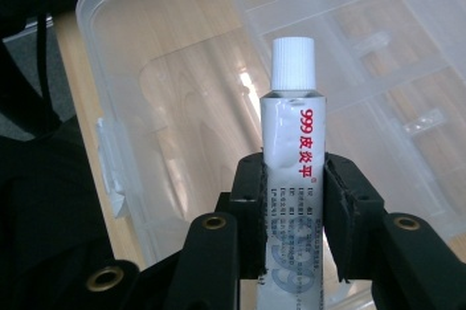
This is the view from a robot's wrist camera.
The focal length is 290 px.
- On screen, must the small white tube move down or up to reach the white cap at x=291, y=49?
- Up.
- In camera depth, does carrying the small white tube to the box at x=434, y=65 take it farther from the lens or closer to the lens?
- Farther.
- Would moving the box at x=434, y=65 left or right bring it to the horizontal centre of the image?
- Left.
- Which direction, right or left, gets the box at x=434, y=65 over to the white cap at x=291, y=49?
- Left.
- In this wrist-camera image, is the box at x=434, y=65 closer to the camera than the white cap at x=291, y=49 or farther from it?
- Farther.
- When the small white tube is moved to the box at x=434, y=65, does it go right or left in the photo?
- Right.
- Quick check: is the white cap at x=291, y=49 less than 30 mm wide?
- Yes.
